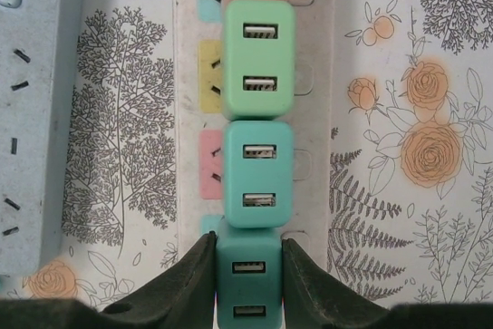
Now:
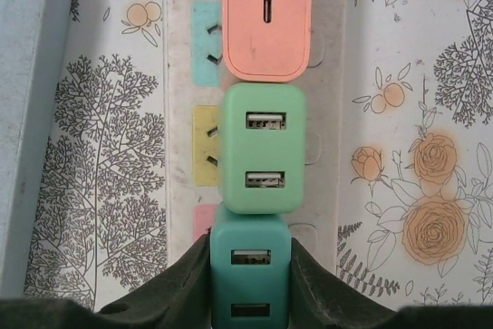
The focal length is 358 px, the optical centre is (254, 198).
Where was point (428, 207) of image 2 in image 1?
[423, 132]
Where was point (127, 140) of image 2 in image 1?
[142, 84]
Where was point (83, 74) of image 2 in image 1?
[100, 27]
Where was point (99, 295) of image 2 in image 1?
[127, 227]
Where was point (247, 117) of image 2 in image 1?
[244, 29]
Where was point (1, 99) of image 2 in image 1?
[33, 45]
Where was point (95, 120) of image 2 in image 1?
[113, 68]
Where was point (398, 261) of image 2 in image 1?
[398, 185]
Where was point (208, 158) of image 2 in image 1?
[213, 87]
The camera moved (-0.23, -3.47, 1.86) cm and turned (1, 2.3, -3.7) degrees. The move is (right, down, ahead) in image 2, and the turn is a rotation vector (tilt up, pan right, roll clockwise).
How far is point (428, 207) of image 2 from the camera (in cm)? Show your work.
Match in image 1: (423, 132)
Lens distortion: small
With the camera's turn undone = (423, 132) rotated by (-1, -2.3, 3.7) degrees = (409, 150)
Parallax in y = 150 - 207 = -57 px
Pixels from centre = 150 - 198 = -48 px
Depth = (focal length * move down - pixels from centre * move ahead) / parallax = (358 * (-3.47) - (-48) * 1.86) / (-57) = (-1242.26 - (-89.28)) / (-57) = -1152.98 / (-57) = 20.2 cm
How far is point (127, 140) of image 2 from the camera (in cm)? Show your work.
Match in image 1: (142, 84)
Lens distortion: small
With the camera's turn undone = (142, 84) rotated by (-1, -2.3, 3.7) degrees = (134, 82)
Parallax in y = 82 - 140 = -58 px
Pixels from centre = 82 - 198 = -116 px
Depth = (focal length * move down - pixels from centre * move ahead) / parallax = (358 * (-3.47) - (-116) * 1.86) / (-58) = (-1242.26 - (-215.76)) / (-58) = -1026.5 / (-58) = 17.7 cm
